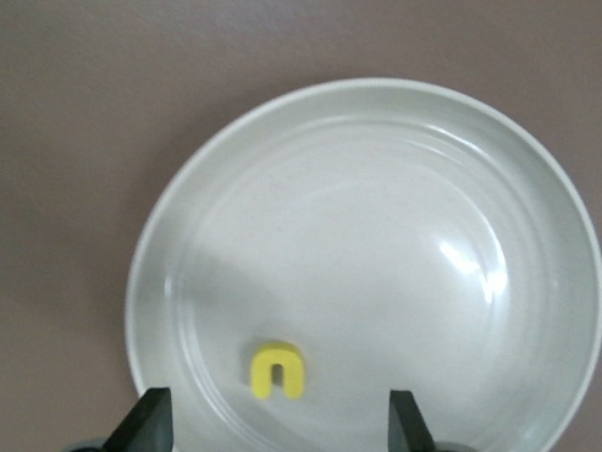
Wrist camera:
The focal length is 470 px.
(1) How far are the spot at (175,295) and the spot at (541,348) from each other in meters? A rough figure will do.
Solution: 0.17
(2) Estimate how far the spot at (83,451) lies from the spot at (580,330) in the physical scene. (Unit: meters) A rough figure will do.
Solution: 0.20
(3) what is distance of the spot at (83,451) to the camera
(Unit: meters) A rough figure will do.
Solution: 0.11
